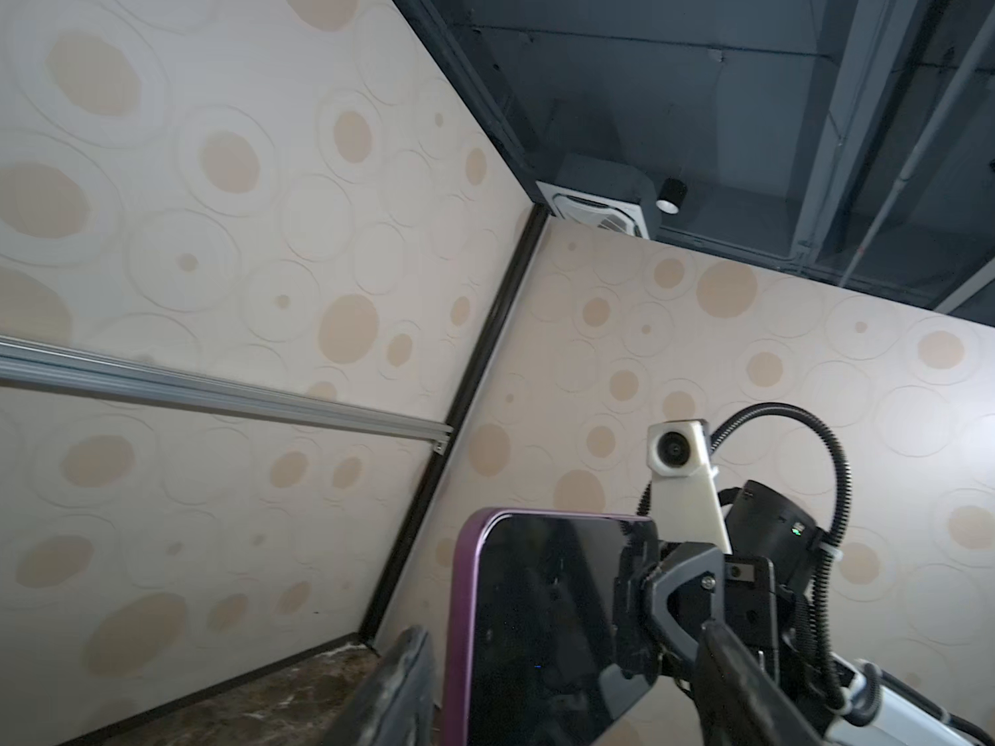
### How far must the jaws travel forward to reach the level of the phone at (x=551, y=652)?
~1.5in

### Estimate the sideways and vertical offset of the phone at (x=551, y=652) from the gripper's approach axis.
left 0.1in, then down 2.1in

